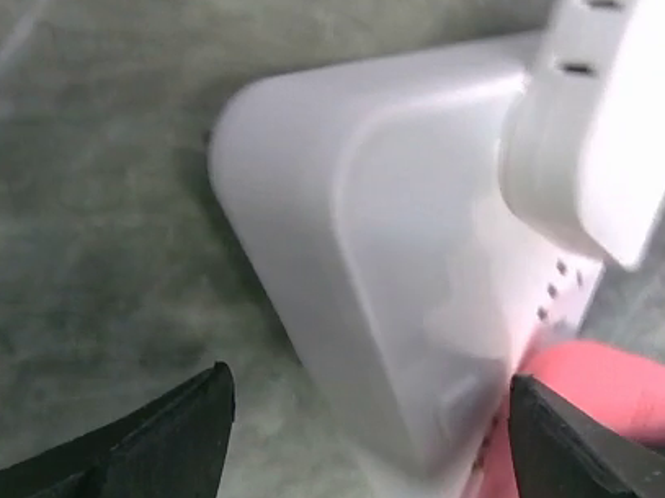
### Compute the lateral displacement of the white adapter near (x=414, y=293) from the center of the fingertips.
About 0.4 in right.

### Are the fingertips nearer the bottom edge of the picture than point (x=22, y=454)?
No.

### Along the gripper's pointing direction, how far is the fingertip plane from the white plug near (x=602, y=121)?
Roughly 0.7 in ahead of the tips.

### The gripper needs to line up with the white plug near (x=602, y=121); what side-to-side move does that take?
From here, 1.7 in right.

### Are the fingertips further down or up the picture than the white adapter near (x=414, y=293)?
The fingertips are further down in the picture.

